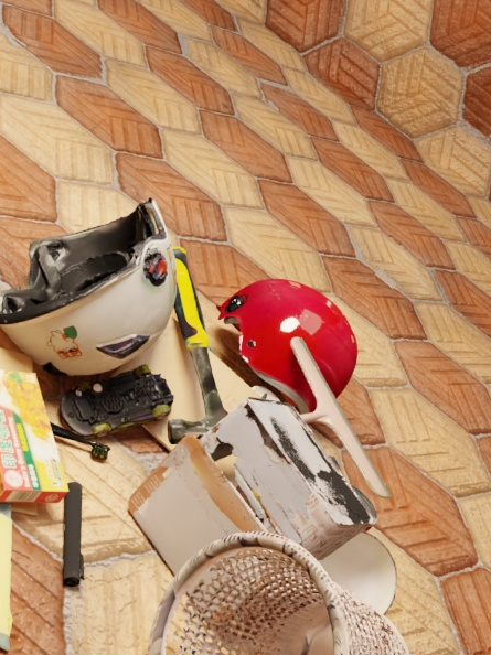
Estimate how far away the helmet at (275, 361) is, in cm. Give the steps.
Opposite edges: (237, 290), (341, 393)
Real size across the view ≈ 20.9 cm
Size in pixels = √((341 − 237)² + (393 − 290)²) = 146 px
Focal length ≈ 1010 px
Depth = focal length × real size / size in pixels = 1010 × 20.9 / 146 = 144.6 cm
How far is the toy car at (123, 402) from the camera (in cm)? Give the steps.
Opposite edges: (63, 420), (168, 386)
Real size across the view ≈ 13.5 cm
Size in pixels = √((168 − 63)² + (420 − 386)²) = 110 px
Depth = focal length × real size / size in pixels = 1010 × 13.5 / 110 = 124.0 cm
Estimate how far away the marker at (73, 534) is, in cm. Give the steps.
Opposite edges: (73, 481), (72, 587)
Real size across the view ≈ 11.1 cm
Size in pixels = √((73 − 72)² + (587 − 481)²) = 106 px
Depth = focal length × real size / size in pixels = 1010 × 11.1 / 106 = 105.8 cm
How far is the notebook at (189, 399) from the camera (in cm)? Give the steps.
Opposite edges: (171, 317), (256, 396)
Real size across the view ≈ 14.8 cm
Size in pixels = √((256 − 171)² + (396 − 317)²) = 116 px
Depth = focal length × real size / size in pixels = 1010 × 14.8 / 116 = 128.9 cm
